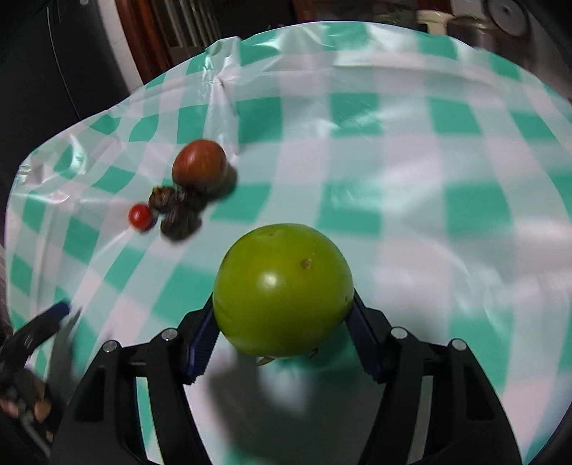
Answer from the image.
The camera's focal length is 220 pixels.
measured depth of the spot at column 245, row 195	0.231 metres
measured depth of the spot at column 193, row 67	0.235 metres
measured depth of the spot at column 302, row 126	0.224 metres
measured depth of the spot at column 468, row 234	0.120 metres
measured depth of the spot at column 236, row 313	0.084 metres
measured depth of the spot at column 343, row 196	0.192 metres
